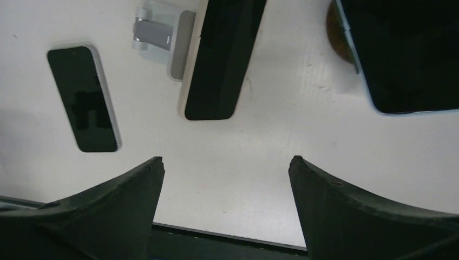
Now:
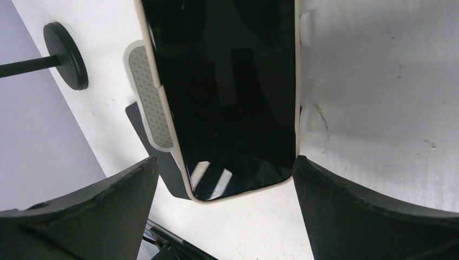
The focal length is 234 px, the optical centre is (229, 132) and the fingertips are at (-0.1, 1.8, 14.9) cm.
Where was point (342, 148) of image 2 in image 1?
[256, 103]
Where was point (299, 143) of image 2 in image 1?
[240, 96]
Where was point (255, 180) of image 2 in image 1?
[215, 114]
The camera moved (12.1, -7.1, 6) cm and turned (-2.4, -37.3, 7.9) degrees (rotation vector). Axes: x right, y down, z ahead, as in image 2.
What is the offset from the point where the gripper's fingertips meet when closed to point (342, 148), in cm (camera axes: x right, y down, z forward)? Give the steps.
In image 1: (256, 103)
Lens distortion: small
With the camera's turn undone = (256, 103) rotated by (2.4, 37.3, -7.9) degrees = (446, 62)
Disparity in x = 446 − 342 = 104 px
Pixels from centre = 446 − 229 = 217 px
Depth = (focal length × move right − pixels from centre × move ahead) / disparity = (234 × 12.1 − 217 × 6) / 104 = (2831.4 − 1302) / 104 = 1529.4 / 104 = 14.7 cm
Right of the camera = (x − centre x) × depth / focal length = (342 − 229) × 14.7 / 234 = 7.1 cm
Down from the camera = (y − centre y) × depth / focal length = (148 − 132) × 14.7 / 234 = 1.0 cm
From the fingertips = (right, down, depth) − fingertips = (7.1, 1.0, 14.7) − (-0.1, 1.8, 14.9) = (7.2, -0.8, -0.2) cm
Would closing now pinch that exact spot? no
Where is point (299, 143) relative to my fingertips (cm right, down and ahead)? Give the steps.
In image 1: (240, 96)
Lens distortion: small
With the camera's turn undone = (240, 96) rotated by (2.4, 37.3, -7.9) degrees = (417, 59)
Disparity in x = 417 − 299 = 118 px
Pixels from centre = 417 − 229 = 188 px
Depth = (focal length × move right − pixels from centre × move ahead) / disparity = (234 × 12.1 − 188 × 6) / 118 = (2831.4 − 1128) / 118 = 1703.4 / 118 = 14.4 cm
Right of the camera = (x − centre x) × depth / focal length = (299 − 229) × 14.4 / 234 = 4.3 cm
Down from the camera = (y − centre y) × depth / focal length = (143 − 132) × 14.4 / 234 = 0.7 cm
From the fingertips = (right, down, depth) − fingertips = (4.3, 0.7, 14.4) − (-0.1, 1.8, 14.9) = (4.4, -1.1, -0.5) cm
Would closing now pinch that exact spot? maybe
